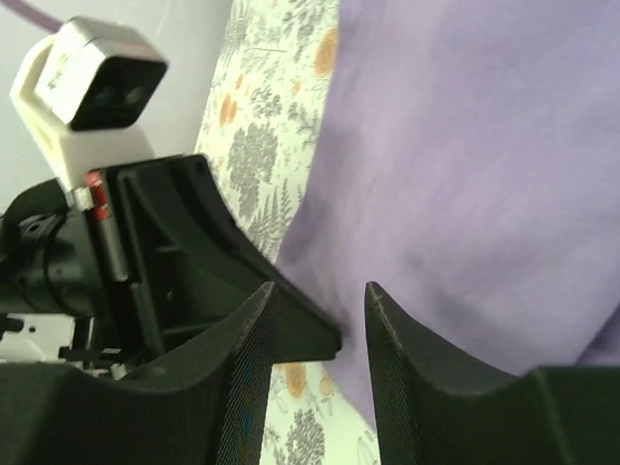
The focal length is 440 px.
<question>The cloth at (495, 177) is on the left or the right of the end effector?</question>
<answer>right</answer>
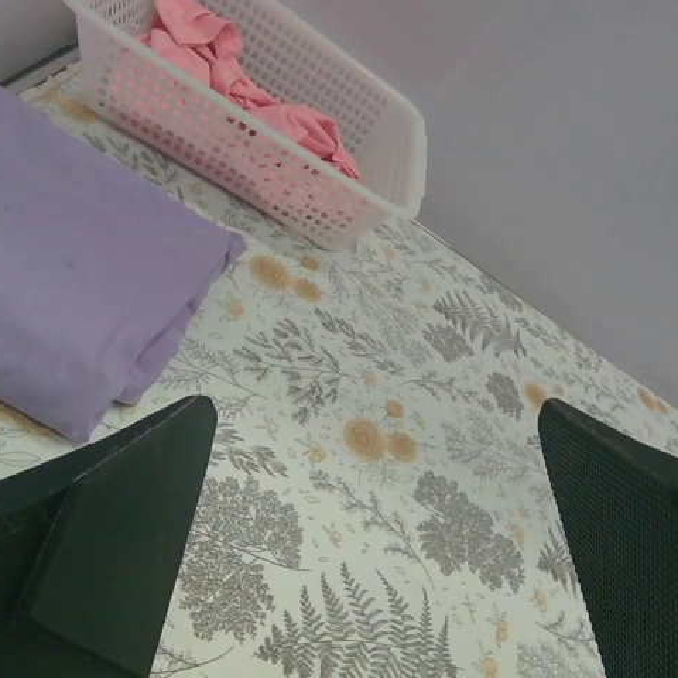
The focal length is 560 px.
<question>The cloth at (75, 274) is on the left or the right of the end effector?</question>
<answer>left</answer>
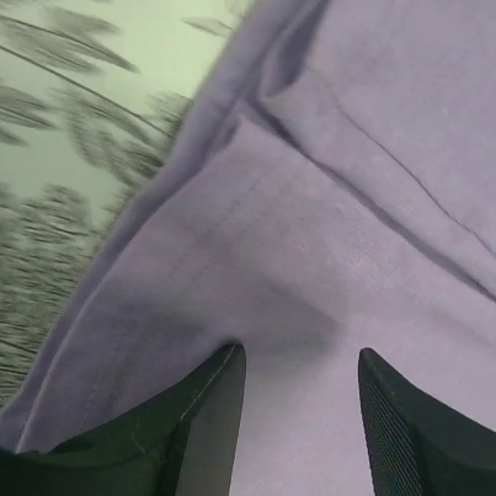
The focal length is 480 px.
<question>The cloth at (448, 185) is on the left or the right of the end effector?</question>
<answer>right</answer>
